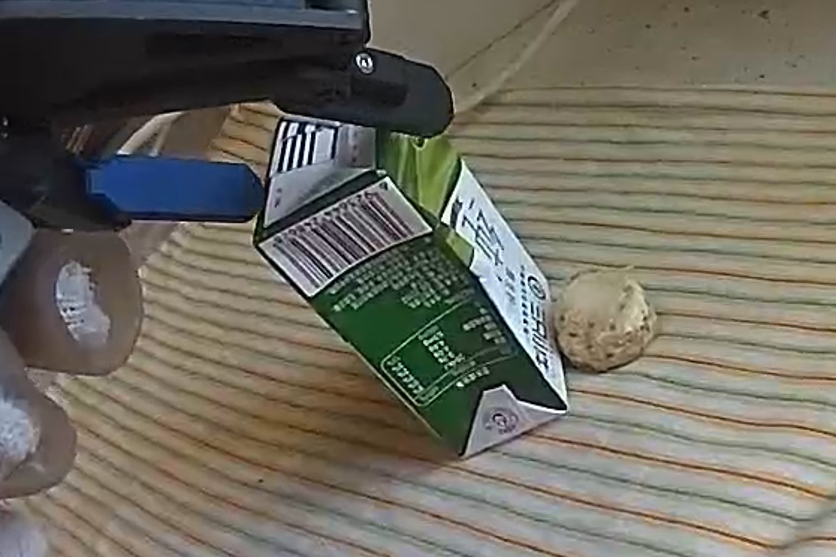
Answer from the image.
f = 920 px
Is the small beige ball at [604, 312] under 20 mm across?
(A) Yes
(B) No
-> B
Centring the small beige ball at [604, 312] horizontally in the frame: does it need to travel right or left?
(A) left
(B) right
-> A
